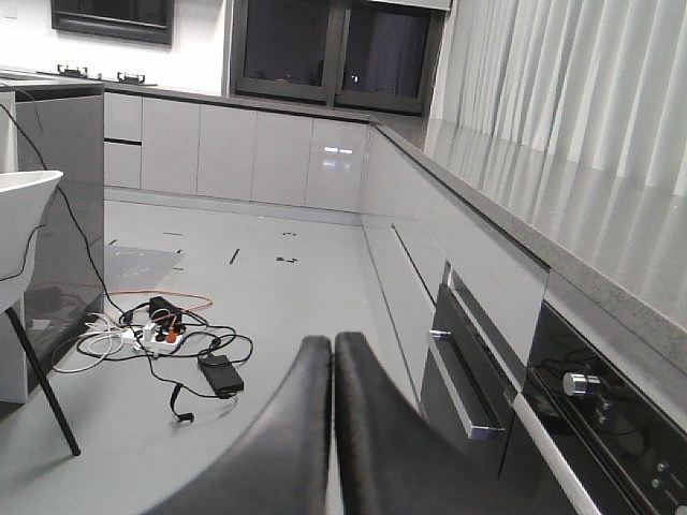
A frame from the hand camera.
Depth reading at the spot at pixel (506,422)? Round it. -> It's roughly 1.0 m from the lens.
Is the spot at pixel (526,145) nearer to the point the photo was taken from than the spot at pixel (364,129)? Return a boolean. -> true
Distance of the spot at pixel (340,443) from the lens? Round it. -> The depth is 0.1 m.
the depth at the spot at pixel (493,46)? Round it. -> Maybe 3.2 m.
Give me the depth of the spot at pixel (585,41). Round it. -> That's 2.1 m.
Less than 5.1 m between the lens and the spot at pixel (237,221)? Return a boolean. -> true
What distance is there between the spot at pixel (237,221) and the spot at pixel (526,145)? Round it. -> Looks like 2.0 m.
